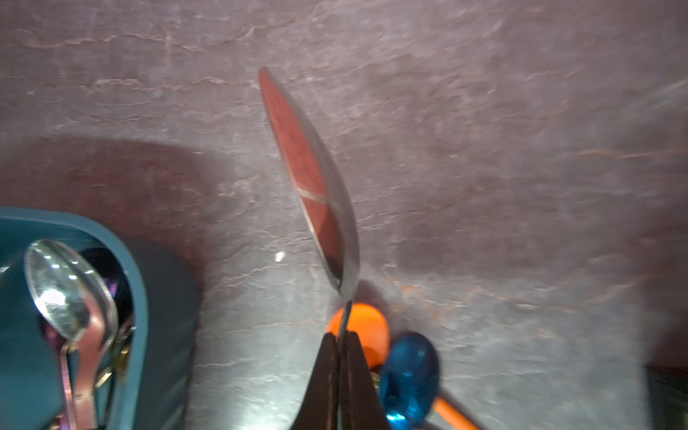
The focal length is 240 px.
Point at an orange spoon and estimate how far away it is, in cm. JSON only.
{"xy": [366, 320], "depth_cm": 16.5}
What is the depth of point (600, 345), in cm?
17.0
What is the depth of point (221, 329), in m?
0.168
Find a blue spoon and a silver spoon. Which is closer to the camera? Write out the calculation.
Blue spoon: at (409, 377), depth ≈ 15.9 cm
Silver spoon: at (72, 299), depth ≈ 13.1 cm
Compare the depths: 13.1 < 15.9
Answer: silver spoon
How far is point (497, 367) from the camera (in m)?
0.167
